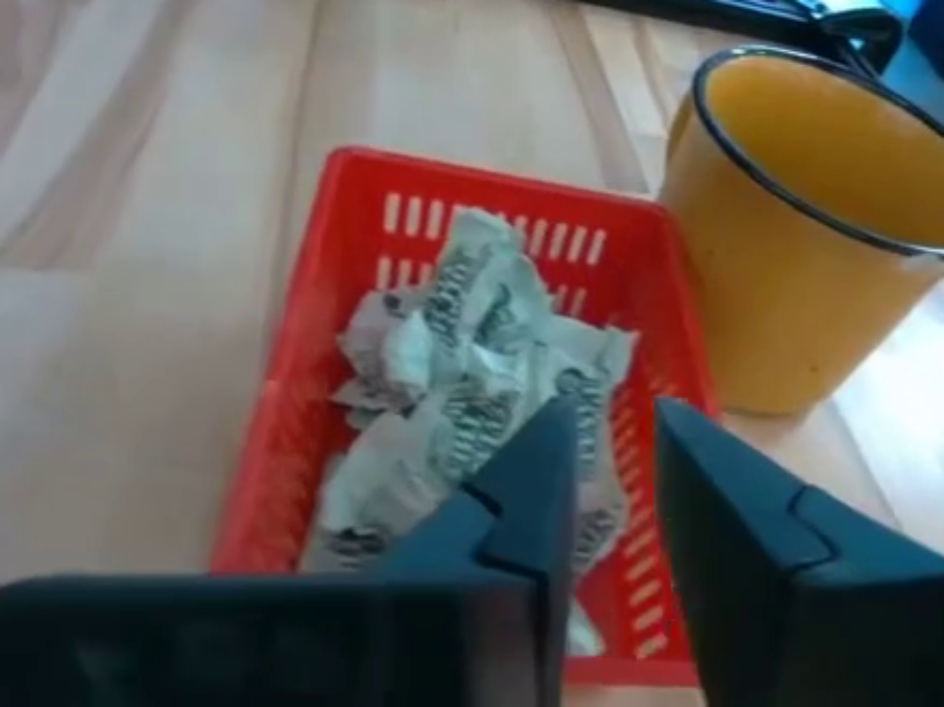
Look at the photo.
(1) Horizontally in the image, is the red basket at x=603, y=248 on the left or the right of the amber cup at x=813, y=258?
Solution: left
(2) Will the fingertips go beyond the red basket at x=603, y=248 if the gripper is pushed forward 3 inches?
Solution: no
